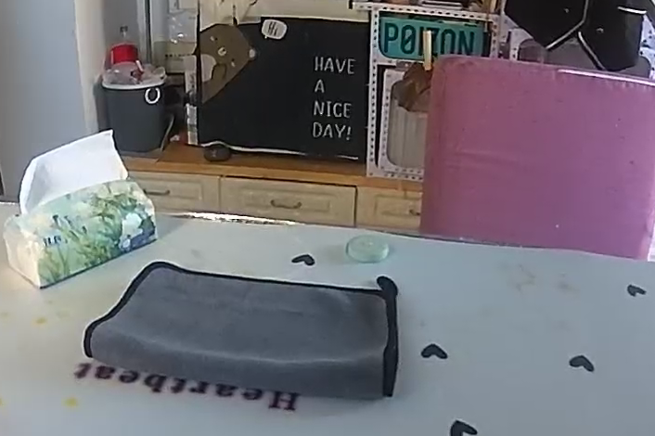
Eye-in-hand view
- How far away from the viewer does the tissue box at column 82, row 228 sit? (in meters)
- That's 0.803 m.
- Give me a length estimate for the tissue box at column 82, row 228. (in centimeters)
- I'd put the tissue box at column 82, row 228 at 19.1 cm.
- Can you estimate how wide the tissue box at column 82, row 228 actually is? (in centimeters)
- Just about 9.3 cm.
